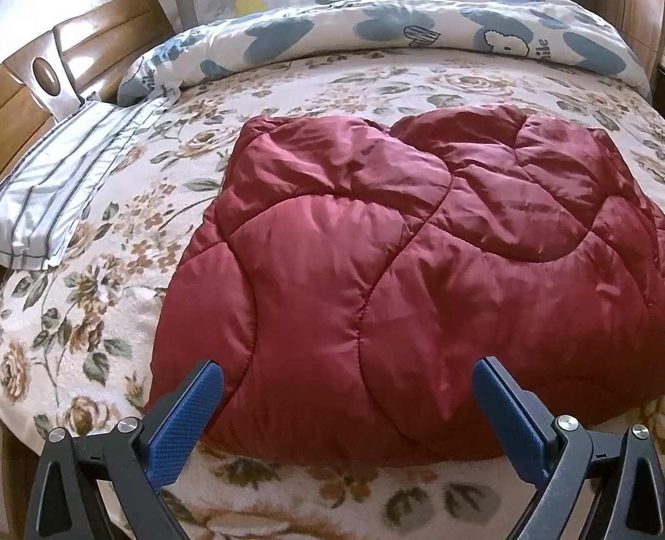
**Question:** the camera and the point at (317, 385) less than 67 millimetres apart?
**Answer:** No

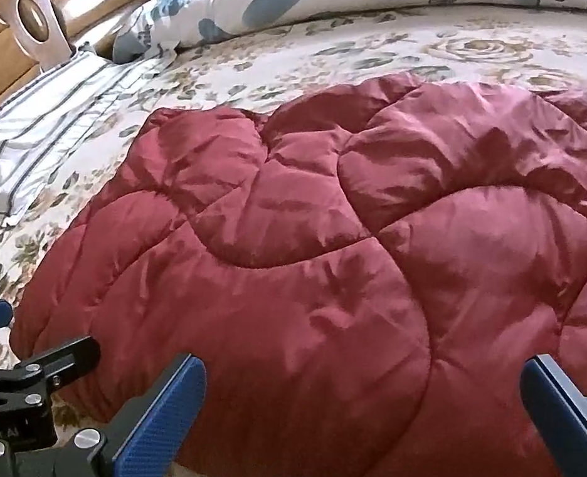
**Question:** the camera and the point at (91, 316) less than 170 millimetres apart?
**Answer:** No

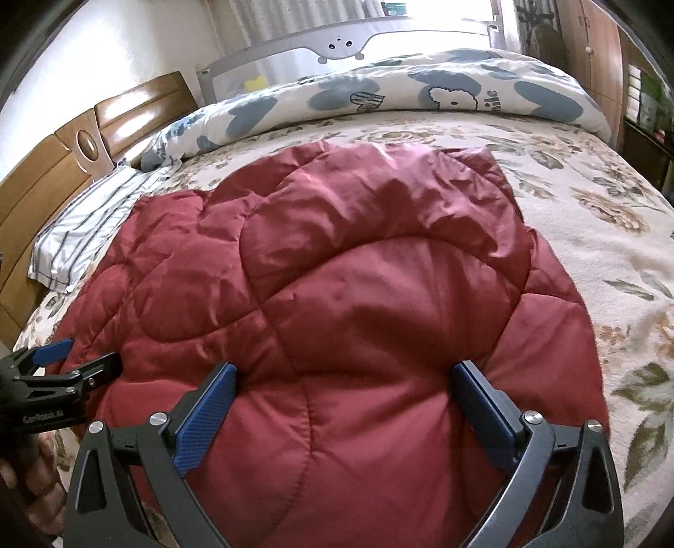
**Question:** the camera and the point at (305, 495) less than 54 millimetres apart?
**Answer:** No

